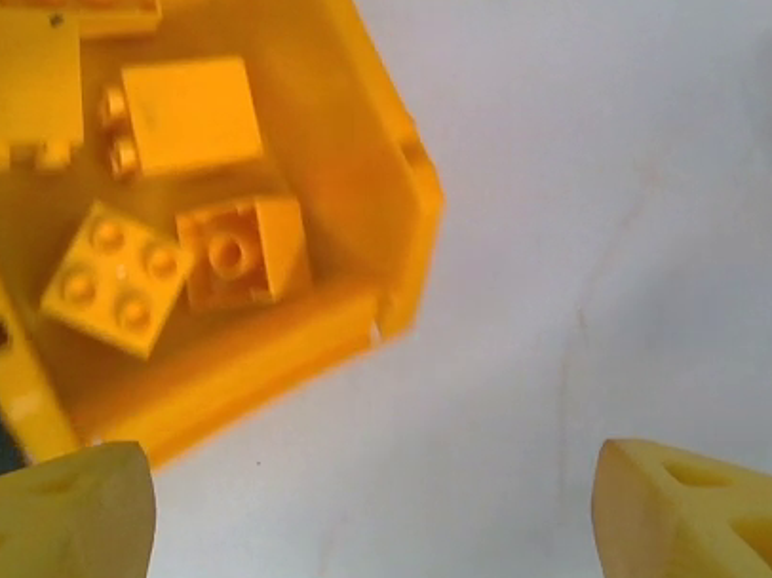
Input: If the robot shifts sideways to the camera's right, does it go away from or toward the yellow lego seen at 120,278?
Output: Away from
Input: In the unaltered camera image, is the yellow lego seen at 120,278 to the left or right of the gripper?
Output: Left
